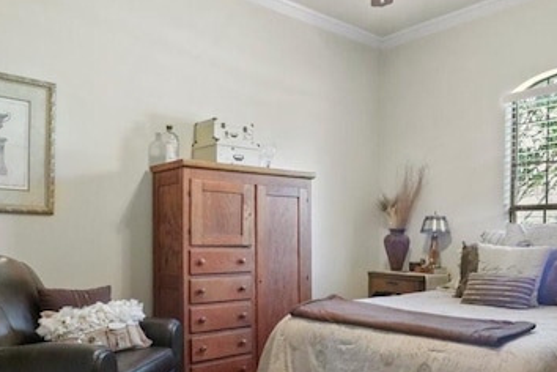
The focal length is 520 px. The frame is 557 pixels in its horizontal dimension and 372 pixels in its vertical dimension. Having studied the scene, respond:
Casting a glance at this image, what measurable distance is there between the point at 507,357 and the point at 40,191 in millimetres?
2896

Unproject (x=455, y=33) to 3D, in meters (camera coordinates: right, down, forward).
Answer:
(1.62, -1.37, 4.64)

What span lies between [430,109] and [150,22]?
2.51 m

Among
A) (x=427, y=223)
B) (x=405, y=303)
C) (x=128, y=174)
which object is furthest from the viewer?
(x=427, y=223)

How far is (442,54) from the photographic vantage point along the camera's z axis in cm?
473

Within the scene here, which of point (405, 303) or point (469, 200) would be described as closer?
point (405, 303)

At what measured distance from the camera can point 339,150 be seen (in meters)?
4.99

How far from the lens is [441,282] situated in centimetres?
415

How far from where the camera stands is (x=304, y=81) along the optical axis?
15.8 ft

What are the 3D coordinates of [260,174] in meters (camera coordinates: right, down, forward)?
(-0.12, -0.08, 3.82)

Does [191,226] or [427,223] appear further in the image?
[427,223]

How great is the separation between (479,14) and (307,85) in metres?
1.62

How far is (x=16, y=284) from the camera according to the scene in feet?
9.41

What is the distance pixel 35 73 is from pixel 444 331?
2.90 meters

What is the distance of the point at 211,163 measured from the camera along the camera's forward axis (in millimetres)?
3597

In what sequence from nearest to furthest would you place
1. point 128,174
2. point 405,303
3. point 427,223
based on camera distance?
1. point 405,303
2. point 128,174
3. point 427,223

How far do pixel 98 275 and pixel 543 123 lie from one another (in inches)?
139

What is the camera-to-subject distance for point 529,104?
408 centimetres

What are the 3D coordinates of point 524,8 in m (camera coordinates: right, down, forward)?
(2.01, -1.44, 4.12)

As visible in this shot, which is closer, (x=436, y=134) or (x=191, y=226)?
(x=191, y=226)

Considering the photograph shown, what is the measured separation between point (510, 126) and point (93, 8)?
128 inches

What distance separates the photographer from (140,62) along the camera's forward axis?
3.90 m

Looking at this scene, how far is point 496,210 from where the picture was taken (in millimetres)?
4161
